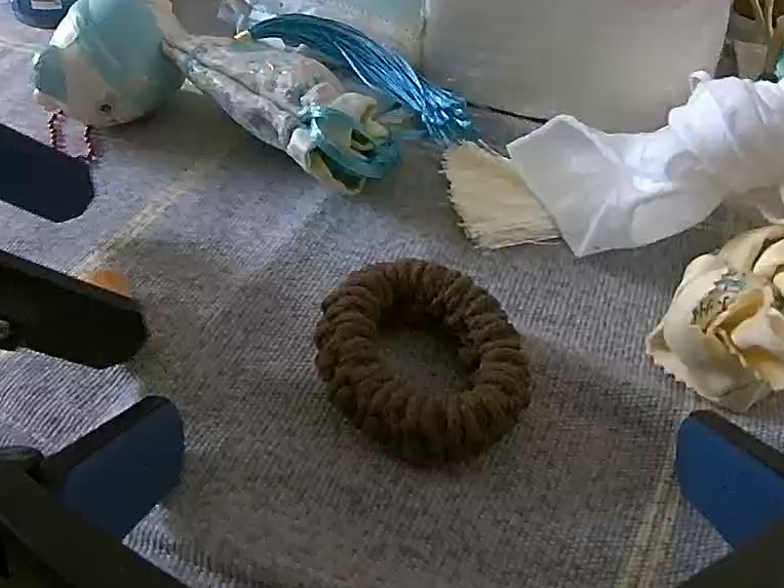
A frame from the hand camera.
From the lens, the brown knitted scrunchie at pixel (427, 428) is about 14.4 cm away.
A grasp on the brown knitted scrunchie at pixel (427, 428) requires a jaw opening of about 4.7 cm.
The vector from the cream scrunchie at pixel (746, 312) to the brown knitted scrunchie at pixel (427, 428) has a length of 7.2 cm.
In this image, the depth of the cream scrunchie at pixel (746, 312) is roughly 15.4 cm.
